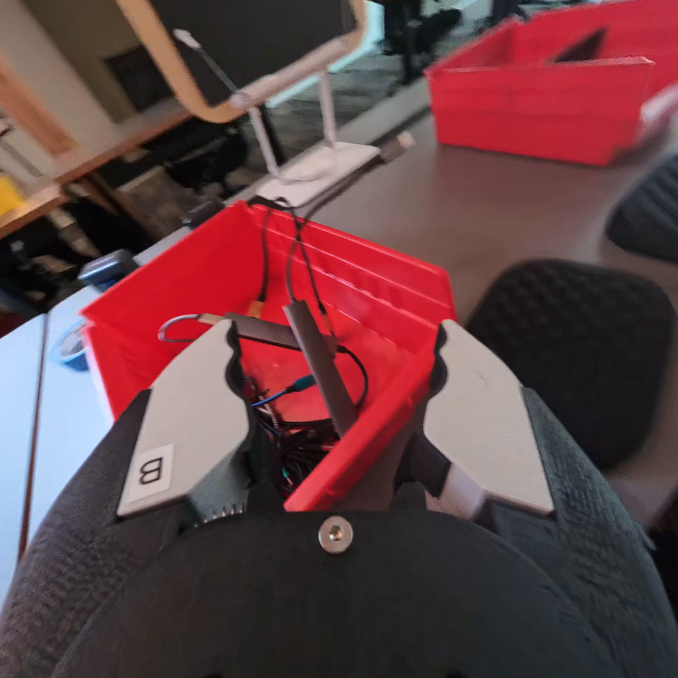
**Question:** If I'm looking through this camera, how far away is the point at (530, 42) (inches)?
**Answer:** 18.5 inches

**Question:** How far off is the point at (509, 596) from the point at (517, 462) (inches)?
**Answer:** 1.1 inches

**Question:** Which one is deeper in the image, the point at (564, 90) or the point at (170, 143)?
**Answer:** The point at (170, 143)

**Question:** What depth does the camera see the point at (190, 57) at (inches)?
**Answer:** 15.1 inches

**Question:** Which is nearer to the camera, would you say: the point at (509, 596) or the point at (517, 462)?
**Answer:** The point at (509, 596)

**Question:** Compute the depth of the point at (86, 45) in camera coordinates. Give it in inches.
**Answer:** 164.1 inches

**Question:** Estimate, in the real 3D scene, the distance from the point at (190, 57) to the point at (86, 45). Give it in inches.
**Answer:** 255.0 inches

**Question:** Based on this photo, what's the distance between the point at (170, 143) and the point at (530, 42) (inches)?
**Answer:** 62.6 inches

